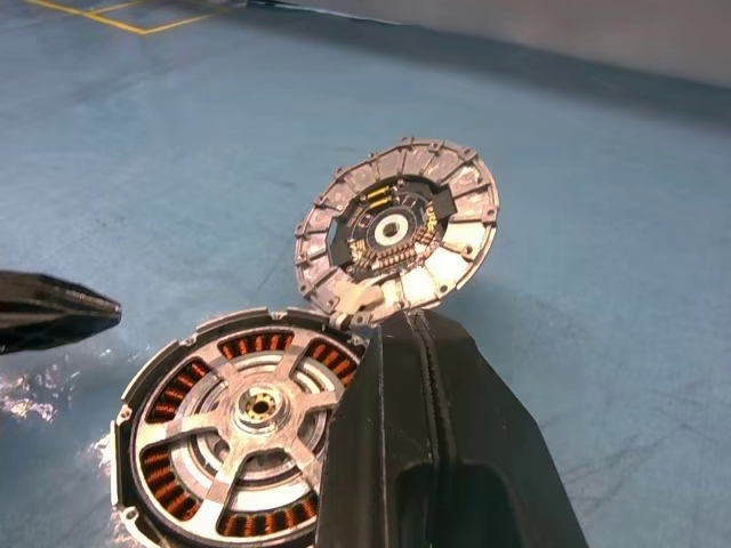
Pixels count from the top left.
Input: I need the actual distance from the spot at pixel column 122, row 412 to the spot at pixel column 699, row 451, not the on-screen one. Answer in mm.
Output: 220 millimetres
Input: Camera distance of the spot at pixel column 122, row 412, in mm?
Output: 152 millimetres
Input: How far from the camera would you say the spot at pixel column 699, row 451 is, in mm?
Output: 181 millimetres
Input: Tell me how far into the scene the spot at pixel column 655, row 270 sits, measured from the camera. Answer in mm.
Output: 262 millimetres
